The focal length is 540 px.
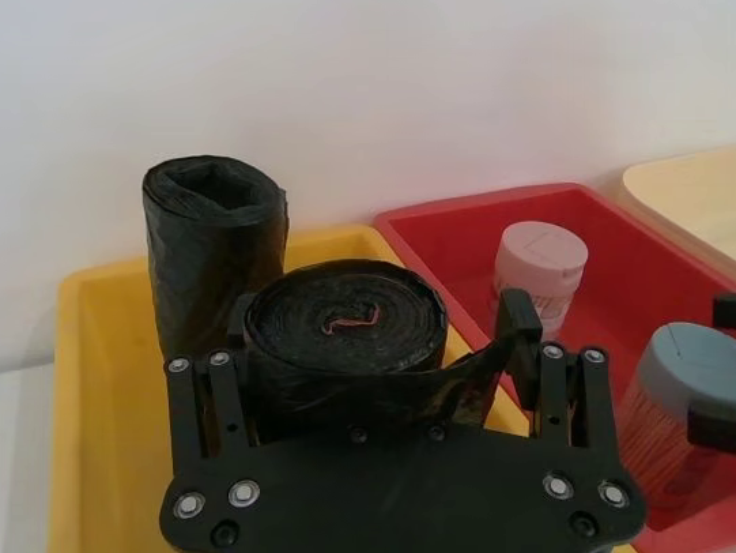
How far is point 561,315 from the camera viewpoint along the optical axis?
1.083ft

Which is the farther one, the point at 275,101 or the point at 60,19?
the point at 275,101

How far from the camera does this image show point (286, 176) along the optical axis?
0.321 m

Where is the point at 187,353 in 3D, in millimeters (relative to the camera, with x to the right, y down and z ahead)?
(-67, 28, 201)

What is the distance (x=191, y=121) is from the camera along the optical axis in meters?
0.281

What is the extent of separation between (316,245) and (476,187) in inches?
5.28

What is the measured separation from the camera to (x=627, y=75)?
1.354ft

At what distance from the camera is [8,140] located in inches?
9.73

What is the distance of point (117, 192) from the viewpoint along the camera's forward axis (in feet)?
0.916

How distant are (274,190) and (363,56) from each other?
0.159 m

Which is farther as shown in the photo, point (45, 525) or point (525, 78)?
point (525, 78)

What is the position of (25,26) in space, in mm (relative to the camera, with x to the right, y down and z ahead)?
(-151, -110, 230)

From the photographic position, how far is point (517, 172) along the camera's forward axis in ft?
1.327

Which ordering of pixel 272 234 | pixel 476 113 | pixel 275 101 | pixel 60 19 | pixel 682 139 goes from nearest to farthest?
pixel 272 234
pixel 60 19
pixel 275 101
pixel 476 113
pixel 682 139

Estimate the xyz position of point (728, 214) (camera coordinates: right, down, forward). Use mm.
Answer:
(368, -63, 539)

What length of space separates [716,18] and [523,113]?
207 mm

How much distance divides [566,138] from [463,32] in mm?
133

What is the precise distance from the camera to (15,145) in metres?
0.249

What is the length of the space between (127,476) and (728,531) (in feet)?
0.853

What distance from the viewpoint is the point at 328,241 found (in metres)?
0.339

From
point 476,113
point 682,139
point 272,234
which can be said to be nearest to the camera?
point 272,234

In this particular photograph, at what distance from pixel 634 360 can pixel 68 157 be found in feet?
1.196

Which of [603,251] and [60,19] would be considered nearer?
[60,19]
